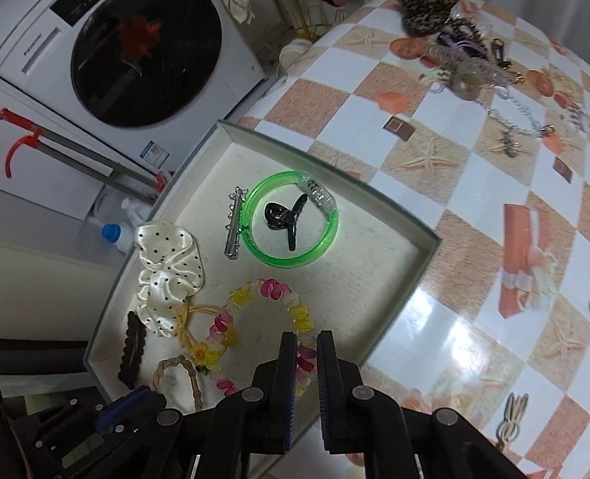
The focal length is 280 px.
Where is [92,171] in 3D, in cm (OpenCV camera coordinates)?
(-48.2, -17.9, 51.4)

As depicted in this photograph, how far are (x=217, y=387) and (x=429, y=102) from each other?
0.321 metres

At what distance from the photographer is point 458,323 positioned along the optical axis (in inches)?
6.61

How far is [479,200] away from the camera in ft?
0.610

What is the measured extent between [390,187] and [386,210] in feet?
0.117

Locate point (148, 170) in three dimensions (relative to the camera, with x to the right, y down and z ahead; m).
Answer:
(-0.514, -0.255, 0.855)

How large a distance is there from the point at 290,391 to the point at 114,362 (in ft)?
0.897

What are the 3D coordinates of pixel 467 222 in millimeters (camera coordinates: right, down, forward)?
(134, -17, 184)

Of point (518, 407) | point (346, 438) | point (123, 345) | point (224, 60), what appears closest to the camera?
point (346, 438)

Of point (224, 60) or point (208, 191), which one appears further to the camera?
point (224, 60)

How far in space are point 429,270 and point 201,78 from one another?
928mm

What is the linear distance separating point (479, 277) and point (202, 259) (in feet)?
0.743

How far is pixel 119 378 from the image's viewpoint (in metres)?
0.220

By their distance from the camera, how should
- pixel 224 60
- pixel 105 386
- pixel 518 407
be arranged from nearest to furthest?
pixel 518 407
pixel 105 386
pixel 224 60

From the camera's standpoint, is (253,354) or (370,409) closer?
(370,409)

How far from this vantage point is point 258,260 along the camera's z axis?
8.51 inches

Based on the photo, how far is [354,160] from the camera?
0.222m

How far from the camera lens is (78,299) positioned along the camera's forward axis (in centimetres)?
55.1

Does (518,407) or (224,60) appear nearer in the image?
(518,407)

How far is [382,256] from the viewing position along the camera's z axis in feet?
0.635

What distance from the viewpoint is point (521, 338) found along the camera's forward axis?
14.8 cm

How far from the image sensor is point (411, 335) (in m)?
0.176

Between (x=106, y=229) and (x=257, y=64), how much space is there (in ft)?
2.683
